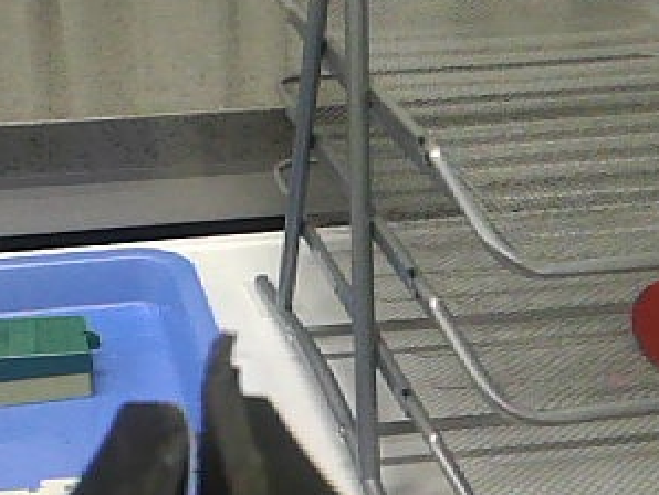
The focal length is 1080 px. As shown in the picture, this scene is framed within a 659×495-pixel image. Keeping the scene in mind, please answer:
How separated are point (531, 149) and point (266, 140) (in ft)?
0.878

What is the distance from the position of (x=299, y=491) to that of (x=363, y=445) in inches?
16.72

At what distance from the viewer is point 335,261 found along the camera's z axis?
0.588m

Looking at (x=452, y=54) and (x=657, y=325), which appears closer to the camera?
(x=657, y=325)

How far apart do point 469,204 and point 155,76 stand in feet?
1.466

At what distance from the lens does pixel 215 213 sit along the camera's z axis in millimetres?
764

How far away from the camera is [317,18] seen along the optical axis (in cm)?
53.1

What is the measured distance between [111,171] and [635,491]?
1.272 ft

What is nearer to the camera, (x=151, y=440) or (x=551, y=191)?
(x=151, y=440)

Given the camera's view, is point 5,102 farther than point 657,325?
Yes

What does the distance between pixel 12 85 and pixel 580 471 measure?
1.562 ft

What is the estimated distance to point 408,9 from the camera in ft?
2.205

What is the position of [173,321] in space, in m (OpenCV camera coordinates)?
(-0.092, 0.044, 0.638)

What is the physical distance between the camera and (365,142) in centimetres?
47.4

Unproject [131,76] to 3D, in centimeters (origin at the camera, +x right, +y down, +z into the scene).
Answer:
(-14.7, -12.8, 79.4)

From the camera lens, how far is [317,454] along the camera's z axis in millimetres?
553

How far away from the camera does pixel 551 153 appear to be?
0.509 meters

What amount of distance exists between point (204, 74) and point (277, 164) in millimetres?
135

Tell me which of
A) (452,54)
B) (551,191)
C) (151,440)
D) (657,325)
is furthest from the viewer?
(452,54)

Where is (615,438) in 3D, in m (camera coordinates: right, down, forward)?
(0.138, 0.093, 0.556)

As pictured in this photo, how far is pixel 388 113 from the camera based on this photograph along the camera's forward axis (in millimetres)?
450

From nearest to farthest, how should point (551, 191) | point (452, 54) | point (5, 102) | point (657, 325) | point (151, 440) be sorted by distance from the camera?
1. point (151, 440)
2. point (657, 325)
3. point (551, 191)
4. point (452, 54)
5. point (5, 102)

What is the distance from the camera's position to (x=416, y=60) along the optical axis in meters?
0.620
